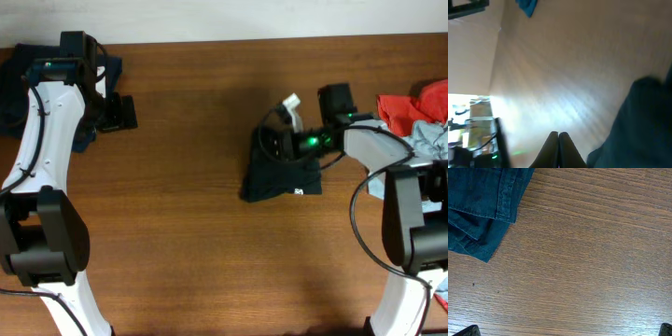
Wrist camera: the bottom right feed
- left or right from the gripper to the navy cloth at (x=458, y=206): left
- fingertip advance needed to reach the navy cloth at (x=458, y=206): 98 millimetres
